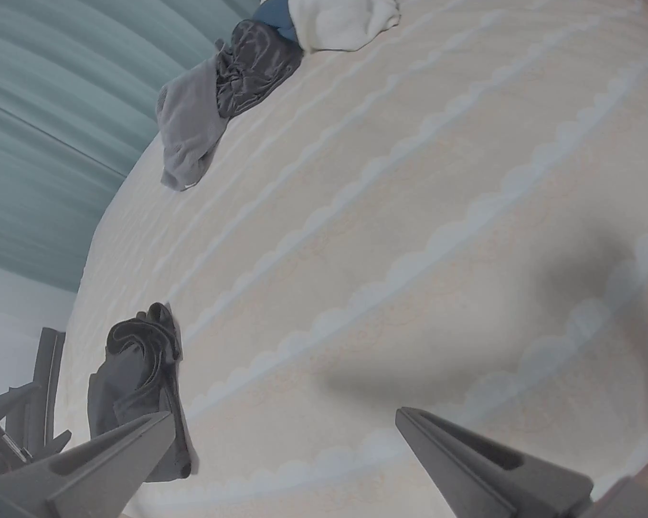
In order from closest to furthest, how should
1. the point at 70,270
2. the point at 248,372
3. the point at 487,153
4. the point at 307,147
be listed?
the point at 487,153 < the point at 248,372 < the point at 307,147 < the point at 70,270

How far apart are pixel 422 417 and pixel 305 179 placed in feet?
0.648

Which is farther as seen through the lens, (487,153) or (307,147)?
(307,147)

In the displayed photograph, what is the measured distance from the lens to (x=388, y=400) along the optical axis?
0.115 metres

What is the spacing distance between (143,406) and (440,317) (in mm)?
291

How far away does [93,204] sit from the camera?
1.302 meters

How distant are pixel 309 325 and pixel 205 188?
0.281 m

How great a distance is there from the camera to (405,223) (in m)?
0.154

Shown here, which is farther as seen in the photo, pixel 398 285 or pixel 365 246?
pixel 365 246

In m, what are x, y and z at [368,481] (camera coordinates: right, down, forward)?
(0.029, 0.113, 0.098)

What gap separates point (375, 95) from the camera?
0.719 feet

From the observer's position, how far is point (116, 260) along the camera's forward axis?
1.651 ft

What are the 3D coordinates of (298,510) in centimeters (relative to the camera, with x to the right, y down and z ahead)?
(-0.8, 15.0, 10.3)

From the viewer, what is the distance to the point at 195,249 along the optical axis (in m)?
0.278

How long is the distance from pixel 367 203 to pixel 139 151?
67.78 inches

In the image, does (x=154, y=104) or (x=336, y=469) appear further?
(x=154, y=104)

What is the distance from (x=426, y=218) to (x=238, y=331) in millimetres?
161

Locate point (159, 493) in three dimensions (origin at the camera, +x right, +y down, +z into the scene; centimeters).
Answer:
(-16.3, 24.4, 14.9)

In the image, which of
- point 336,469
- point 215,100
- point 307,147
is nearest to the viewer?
point 336,469

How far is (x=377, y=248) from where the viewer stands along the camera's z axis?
0.157 metres

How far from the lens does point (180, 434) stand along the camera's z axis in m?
0.166

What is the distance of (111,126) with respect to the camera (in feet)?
3.455

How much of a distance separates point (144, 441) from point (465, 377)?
0.445ft
